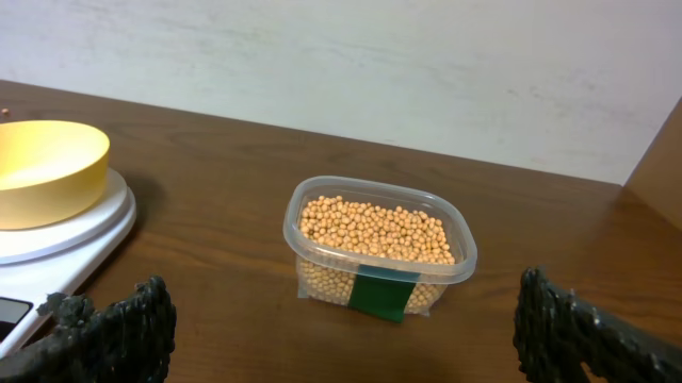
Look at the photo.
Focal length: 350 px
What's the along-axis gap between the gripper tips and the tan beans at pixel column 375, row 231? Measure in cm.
19.6
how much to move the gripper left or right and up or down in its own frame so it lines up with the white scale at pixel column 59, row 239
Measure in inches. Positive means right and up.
(-8.6, -3.0)
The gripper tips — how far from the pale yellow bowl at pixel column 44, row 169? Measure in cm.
35.0
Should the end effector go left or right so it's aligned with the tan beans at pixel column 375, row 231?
right
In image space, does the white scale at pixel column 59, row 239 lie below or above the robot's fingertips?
above
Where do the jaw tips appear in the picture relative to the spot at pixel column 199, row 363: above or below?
above
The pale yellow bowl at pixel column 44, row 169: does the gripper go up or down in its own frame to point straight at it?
down
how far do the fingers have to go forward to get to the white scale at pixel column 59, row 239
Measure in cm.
15.4
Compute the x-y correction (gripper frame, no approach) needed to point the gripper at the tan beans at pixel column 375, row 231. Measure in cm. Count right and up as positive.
(3.3, -9.2)
